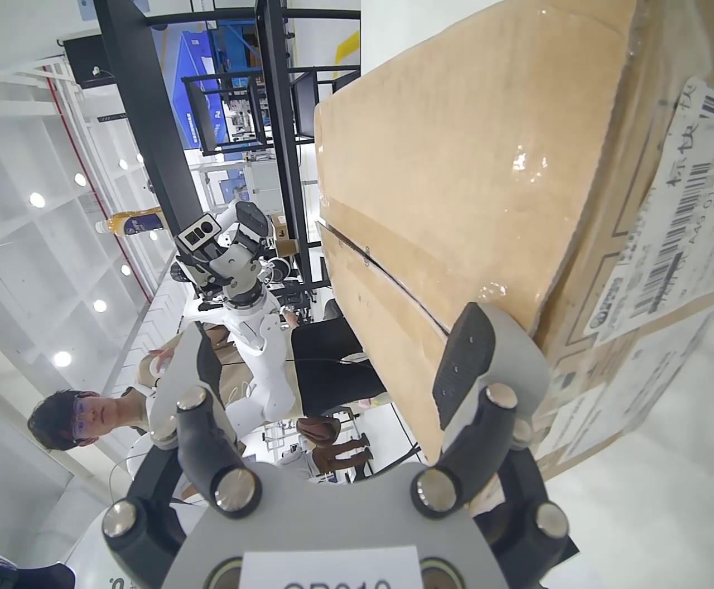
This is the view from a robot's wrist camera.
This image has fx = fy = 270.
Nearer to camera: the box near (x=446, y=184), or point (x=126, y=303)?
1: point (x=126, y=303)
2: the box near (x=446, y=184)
2
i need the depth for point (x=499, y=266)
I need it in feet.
0.3 feet.
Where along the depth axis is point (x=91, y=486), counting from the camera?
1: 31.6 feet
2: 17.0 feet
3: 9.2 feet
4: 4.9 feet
3
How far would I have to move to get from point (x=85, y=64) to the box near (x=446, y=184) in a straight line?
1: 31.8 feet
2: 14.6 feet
2
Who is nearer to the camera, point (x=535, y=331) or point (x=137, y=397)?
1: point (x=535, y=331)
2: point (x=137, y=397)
1
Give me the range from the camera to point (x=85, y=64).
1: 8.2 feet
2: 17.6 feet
1
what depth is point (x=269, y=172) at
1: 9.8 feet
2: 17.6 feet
1
